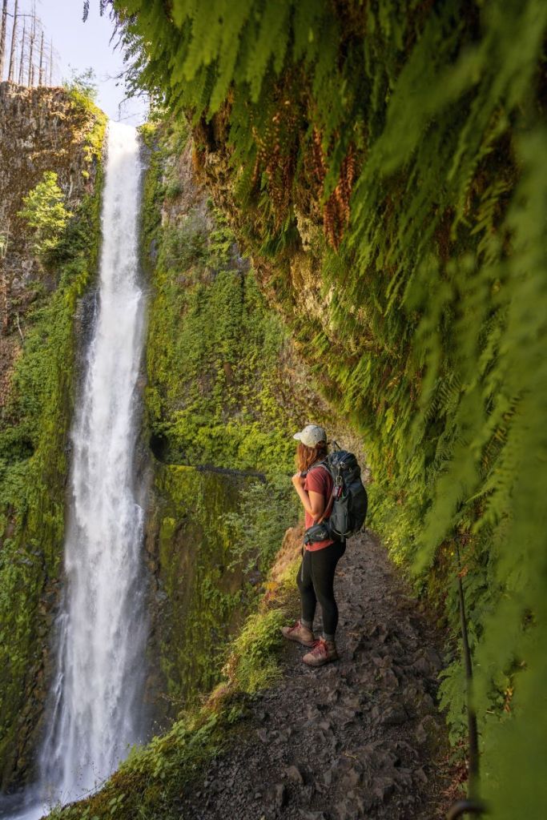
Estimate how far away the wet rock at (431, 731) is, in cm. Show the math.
Endpoints: (430, 715), (430, 751)
Actual size ~ 23.8 cm
Size in the image = 751 - 715 = 36 px
Focal length ~ 470 px
Depth = focal length * actual size / size in the image = 470 * 23.8 / 36 = 310.7 cm
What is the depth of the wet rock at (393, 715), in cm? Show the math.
Endpoints: (381, 716), (407, 716)
Actual size ~ 18.3 cm
Size in the image = 407 - 381 = 26 px
Depth = focal length * actual size / size in the image = 470 * 18.3 / 26 = 330.8 cm
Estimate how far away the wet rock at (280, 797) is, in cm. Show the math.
Endpoints: (282, 783), (277, 810)
Actual size ~ 17.2 cm
Size in the image = sqrt((282 - 277)**2 + (810 - 783)**2) = 27 px
Depth = focal length * actual size / size in the image = 470 * 17.2 / 27 = 299.4 cm
